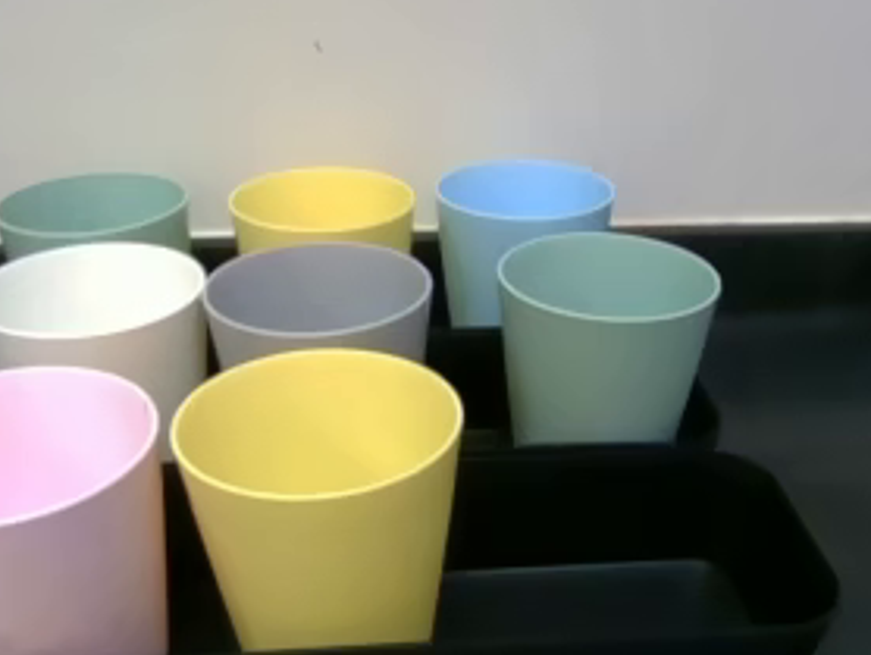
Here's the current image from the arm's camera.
[request] To focus on the pink cup at 1,490 instead of the green cup at 86,208, should a photographer set the lens farther or nearer?
(1) farther
(2) nearer
[reply] (2) nearer
[request] Would the lens need a shorter focus distance for the green cup at 86,208 than for the pink cup at 1,490?
(1) yes
(2) no
[reply] (2) no
[request] To widen the gap between the yellow cup at 314,430 and the green cup at 86,208 by moving only the green cup at 86,208, should it be shoved right or left in the image?
(1) right
(2) left
[reply] (2) left
[request] Pushed sideways the long way to the frame's border, which border does the green cup at 86,208 hit, left or right?
(1) left
(2) right
[reply] (2) right
[request] After spinning the image half a turn, is the black tray at 640,587 on the right-hand side?
(1) no
(2) yes
[reply] (1) no
[request] Splitting the picture with one vertical line so the pink cup at 1,490 and the yellow cup at 314,430 land on different sides, which side gets the yellow cup at 314,430: left or right?
(1) left
(2) right
[reply] (2) right
